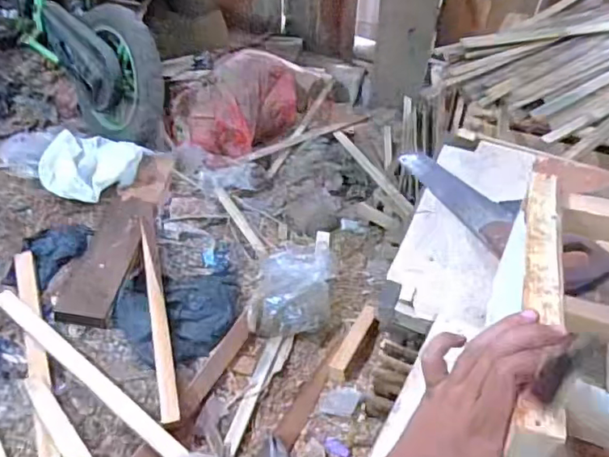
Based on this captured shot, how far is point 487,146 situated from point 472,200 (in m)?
0.16

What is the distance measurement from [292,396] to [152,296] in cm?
31.3

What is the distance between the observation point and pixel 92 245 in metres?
1.20

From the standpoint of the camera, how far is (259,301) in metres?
1.07

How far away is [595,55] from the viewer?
1080 mm

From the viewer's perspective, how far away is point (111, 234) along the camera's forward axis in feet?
4.04

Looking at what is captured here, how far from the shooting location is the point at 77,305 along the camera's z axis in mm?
1091

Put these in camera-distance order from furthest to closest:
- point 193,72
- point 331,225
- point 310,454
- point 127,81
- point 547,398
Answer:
point 193,72 → point 127,81 → point 331,225 → point 310,454 → point 547,398

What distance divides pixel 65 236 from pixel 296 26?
0.97m

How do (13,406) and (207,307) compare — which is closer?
(13,406)

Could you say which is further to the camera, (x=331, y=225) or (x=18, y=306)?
(x=331, y=225)

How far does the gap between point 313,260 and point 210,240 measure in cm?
27.4

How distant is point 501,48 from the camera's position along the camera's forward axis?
3.622 ft

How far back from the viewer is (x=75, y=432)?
0.88m

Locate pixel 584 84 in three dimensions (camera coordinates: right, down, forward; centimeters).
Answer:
(52.1, -26.8, 104.1)

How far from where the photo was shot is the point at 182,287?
3.700ft

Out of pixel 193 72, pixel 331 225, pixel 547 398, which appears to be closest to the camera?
pixel 547 398

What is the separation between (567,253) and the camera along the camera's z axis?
712 mm

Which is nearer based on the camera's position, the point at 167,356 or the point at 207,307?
the point at 167,356

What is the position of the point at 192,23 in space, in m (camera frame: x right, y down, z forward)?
(-0.381, -0.700, 1.906)

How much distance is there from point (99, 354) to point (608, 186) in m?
0.89

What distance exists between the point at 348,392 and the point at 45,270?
0.66m

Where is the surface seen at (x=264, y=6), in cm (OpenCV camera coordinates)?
(-12.7, -70.4, 177.6)
